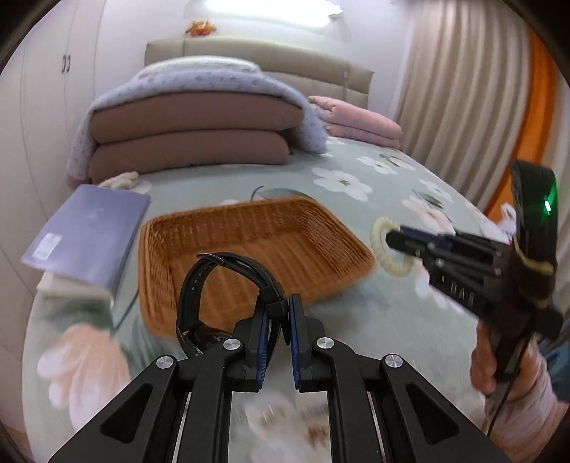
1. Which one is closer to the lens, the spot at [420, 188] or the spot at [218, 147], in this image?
spot at [218, 147]
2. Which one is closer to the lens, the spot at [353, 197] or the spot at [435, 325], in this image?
spot at [435, 325]
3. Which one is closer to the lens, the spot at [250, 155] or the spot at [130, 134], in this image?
spot at [130, 134]
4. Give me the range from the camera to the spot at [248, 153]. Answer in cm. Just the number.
58.9
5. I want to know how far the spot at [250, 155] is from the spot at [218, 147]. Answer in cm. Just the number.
9.7
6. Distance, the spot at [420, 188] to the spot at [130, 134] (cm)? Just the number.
104.2
